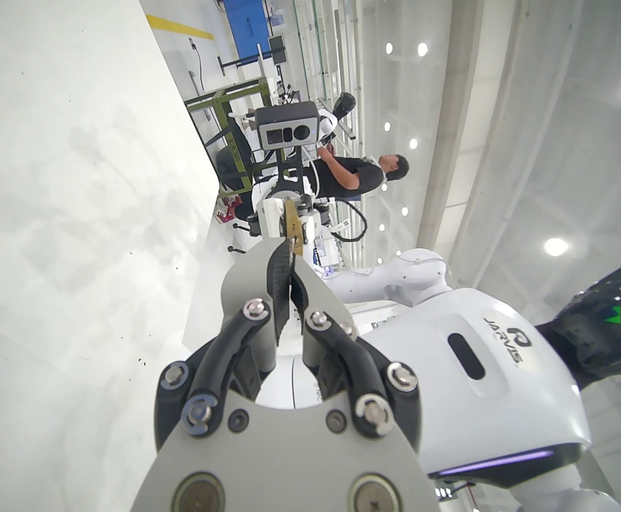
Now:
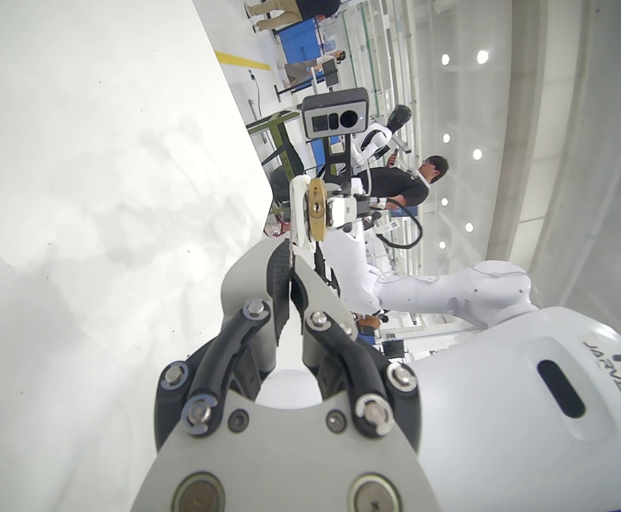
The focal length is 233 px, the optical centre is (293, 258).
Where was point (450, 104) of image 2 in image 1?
[391, 93]
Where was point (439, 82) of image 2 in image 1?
[382, 70]
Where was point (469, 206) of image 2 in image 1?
[405, 192]
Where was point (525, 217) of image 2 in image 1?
[451, 203]
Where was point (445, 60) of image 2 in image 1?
[388, 49]
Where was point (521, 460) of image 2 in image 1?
[437, 416]
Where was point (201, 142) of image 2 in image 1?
[138, 133]
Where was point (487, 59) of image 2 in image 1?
[427, 52]
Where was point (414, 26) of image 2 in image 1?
[361, 11]
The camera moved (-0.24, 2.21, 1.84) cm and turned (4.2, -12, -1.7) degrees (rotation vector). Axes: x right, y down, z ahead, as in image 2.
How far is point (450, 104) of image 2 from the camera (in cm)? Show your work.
Same point in image 1: (391, 93)
Lens distortion: too large to triangulate
Depth: about 399.3 cm
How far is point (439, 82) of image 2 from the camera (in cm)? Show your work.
Same point in image 1: (382, 70)
Lens distortion: too large to triangulate
Depth: about 405.9 cm
